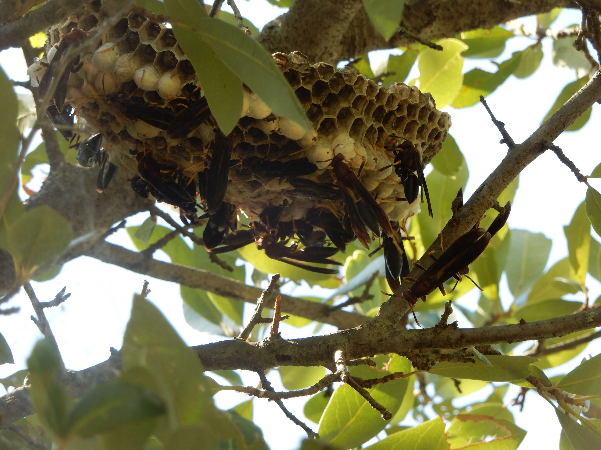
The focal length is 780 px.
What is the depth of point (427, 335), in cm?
15.6
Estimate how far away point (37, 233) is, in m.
0.141
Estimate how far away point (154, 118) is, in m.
0.185
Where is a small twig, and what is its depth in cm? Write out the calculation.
Location: (42, 320)
Edges: (25, 283), (64, 369)
Size in the image = √((64 - 25)² + (369 - 283)²) = 94 px
True size ≈ 2.2 cm
Depth = focal length · true size / size in the image = 780 · 2.2 / 94 = 18.3 cm
